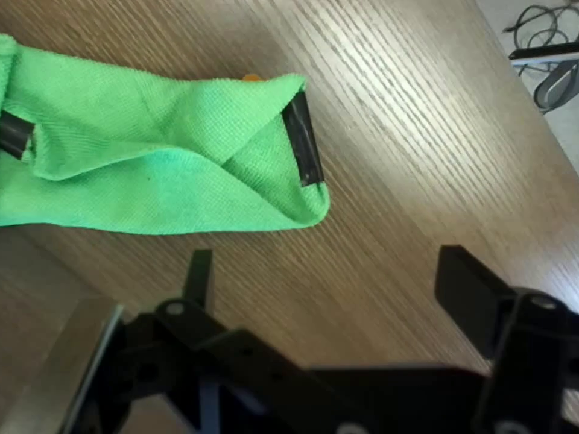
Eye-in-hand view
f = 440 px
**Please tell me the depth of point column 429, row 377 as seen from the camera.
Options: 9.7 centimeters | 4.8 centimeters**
9.7 centimeters

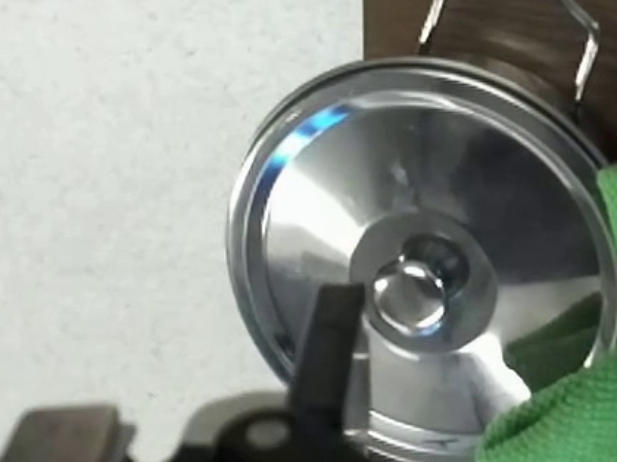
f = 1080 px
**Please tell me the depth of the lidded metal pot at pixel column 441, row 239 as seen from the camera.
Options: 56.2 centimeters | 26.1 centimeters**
26.1 centimeters

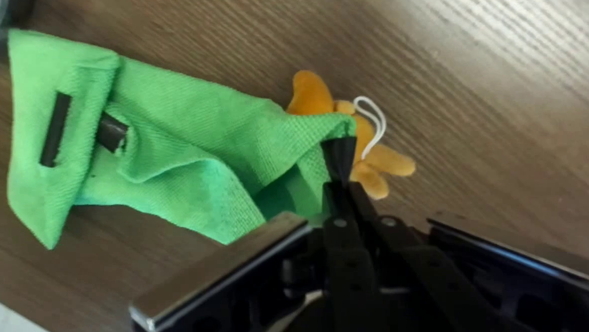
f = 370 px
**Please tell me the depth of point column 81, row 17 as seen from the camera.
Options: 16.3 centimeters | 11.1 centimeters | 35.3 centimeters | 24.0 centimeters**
24.0 centimeters

